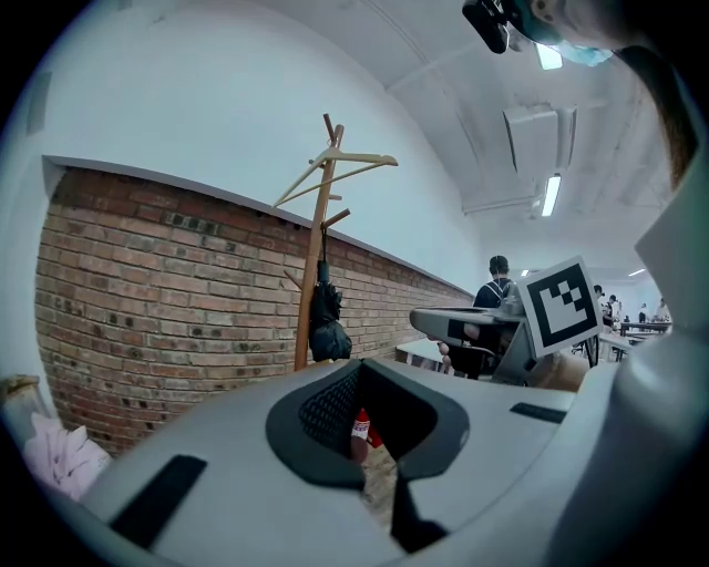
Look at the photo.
point (432, 297) camera range = 185 centimeters
farther target (point (267, 207), point (455, 245)) = Point (455, 245)
point (246, 210) camera depth = 61 centimeters
point (439, 181) range from camera = 182 centimeters
